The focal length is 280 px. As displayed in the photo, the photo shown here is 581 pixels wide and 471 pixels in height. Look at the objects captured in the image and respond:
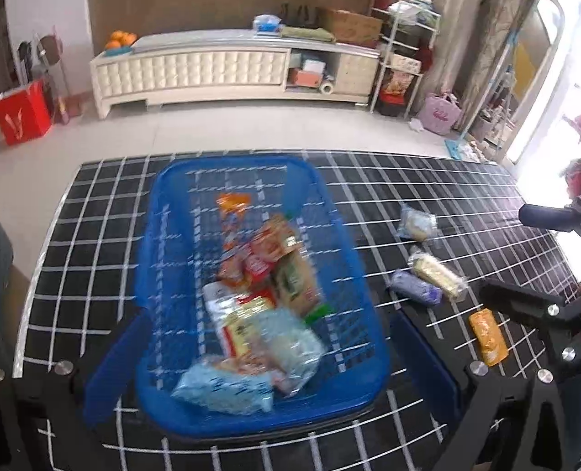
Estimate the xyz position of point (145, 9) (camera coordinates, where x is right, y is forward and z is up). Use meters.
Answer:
(-0.827, 1.067, 1.331)

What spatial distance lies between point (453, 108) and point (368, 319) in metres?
1.873

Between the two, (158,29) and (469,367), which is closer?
(469,367)

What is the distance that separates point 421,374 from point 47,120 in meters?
1.987

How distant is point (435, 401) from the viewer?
0.229 ft

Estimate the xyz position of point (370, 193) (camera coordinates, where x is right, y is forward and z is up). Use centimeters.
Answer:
(14.0, 47.0, 7.3)

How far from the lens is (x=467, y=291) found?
1.208ft

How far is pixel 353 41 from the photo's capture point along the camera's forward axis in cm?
132.5

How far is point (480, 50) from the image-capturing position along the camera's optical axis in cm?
128.2

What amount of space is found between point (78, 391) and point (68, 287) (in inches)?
12.49

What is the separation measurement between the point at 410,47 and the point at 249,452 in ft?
6.117

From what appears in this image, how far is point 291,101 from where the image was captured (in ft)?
5.085

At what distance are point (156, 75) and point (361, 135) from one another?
3.784 feet

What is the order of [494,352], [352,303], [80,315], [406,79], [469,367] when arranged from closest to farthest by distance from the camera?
[469,367]
[352,303]
[80,315]
[494,352]
[406,79]

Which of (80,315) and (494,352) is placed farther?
(494,352)

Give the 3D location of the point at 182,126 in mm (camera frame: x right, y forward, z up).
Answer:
(-535, 1246, 541)

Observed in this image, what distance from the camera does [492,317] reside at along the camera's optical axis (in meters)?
0.339

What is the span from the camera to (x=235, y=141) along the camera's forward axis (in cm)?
122.1

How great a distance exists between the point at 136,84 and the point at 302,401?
5.180 feet

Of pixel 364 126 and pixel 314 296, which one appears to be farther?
pixel 364 126

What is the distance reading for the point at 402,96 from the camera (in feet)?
5.152

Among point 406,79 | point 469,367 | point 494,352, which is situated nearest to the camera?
point 469,367

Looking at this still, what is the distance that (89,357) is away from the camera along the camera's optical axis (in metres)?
0.065
